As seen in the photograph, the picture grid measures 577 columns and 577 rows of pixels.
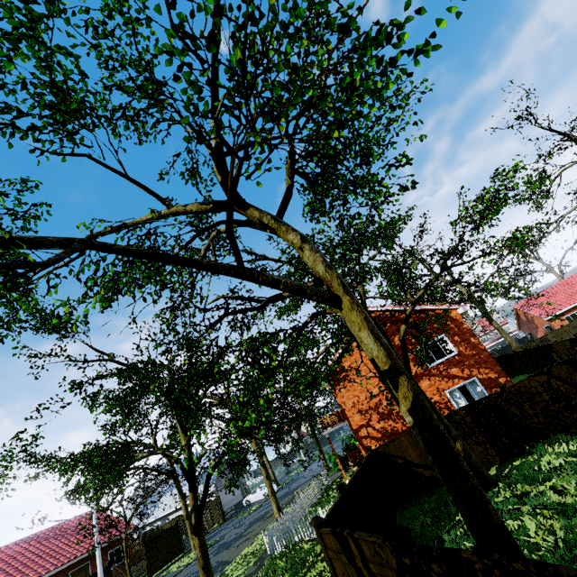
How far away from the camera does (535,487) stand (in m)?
8.82

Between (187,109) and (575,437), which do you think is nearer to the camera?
(187,109)

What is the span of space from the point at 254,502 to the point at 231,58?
44.1 meters

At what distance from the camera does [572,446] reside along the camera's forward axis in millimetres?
10102

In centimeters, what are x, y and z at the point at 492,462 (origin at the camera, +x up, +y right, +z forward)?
(-734, 863, 1220)

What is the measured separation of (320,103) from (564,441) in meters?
14.5

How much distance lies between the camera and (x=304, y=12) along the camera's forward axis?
328cm

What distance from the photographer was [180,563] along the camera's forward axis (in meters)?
23.5

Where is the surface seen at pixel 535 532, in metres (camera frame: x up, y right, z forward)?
(-6.16, 6.25, 7.29)

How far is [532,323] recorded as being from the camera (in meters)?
40.9

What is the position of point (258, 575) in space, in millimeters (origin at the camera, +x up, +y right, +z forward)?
(-12371, -1301, 12430)

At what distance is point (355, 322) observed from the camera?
223 inches

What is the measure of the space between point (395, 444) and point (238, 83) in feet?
50.1

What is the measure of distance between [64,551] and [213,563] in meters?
15.3

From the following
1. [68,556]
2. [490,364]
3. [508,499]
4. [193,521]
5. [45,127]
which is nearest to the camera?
[45,127]

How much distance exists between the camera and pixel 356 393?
20.0 metres

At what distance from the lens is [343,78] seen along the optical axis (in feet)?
12.5

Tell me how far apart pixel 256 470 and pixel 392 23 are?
87.3 meters

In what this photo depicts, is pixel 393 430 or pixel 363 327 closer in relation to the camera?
pixel 363 327

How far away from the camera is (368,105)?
386cm

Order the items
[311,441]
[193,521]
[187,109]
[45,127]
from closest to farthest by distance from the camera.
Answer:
[187,109] → [45,127] → [193,521] → [311,441]

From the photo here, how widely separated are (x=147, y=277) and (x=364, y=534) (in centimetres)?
645
